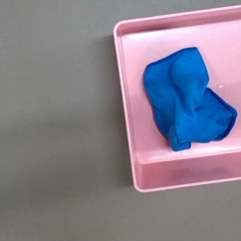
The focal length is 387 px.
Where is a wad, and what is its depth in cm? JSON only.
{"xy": [186, 98], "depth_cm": 55.6}
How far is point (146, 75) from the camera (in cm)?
60.6
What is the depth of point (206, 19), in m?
0.582
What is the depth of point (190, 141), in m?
0.577
